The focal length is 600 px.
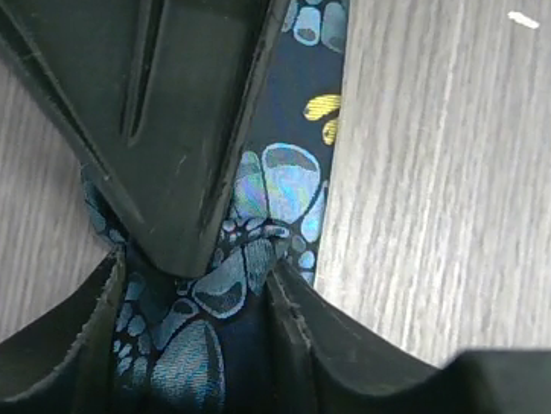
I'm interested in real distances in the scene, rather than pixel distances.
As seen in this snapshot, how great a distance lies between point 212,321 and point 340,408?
67 millimetres

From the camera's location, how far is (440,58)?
0.170m

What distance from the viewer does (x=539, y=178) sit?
0.174m

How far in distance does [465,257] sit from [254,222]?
0.208ft

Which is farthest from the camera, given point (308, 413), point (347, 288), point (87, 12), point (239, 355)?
point (347, 288)

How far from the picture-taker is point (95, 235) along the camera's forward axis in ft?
0.487

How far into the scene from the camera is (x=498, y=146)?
172 mm

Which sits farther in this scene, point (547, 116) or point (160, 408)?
point (547, 116)

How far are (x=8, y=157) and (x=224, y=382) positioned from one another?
3.07 inches

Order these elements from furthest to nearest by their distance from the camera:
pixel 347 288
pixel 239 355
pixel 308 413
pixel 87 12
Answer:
pixel 347 288, pixel 239 355, pixel 87 12, pixel 308 413

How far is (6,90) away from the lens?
0.146 m

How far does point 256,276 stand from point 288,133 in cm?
3.5

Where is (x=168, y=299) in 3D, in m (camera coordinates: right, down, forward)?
(-0.024, 0.020, 0.132)

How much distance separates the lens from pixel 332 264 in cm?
16.1

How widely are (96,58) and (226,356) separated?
0.067 m

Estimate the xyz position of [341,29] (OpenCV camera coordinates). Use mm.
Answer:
(16, -44, 150)

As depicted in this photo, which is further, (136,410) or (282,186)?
(282,186)

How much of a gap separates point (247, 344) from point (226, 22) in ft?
0.221

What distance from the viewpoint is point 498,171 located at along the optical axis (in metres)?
0.171

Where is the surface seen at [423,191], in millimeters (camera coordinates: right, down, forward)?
(40, -4, 167)

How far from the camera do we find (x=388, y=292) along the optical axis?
164 millimetres

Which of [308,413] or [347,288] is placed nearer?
[308,413]

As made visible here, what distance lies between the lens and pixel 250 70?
0.110 meters
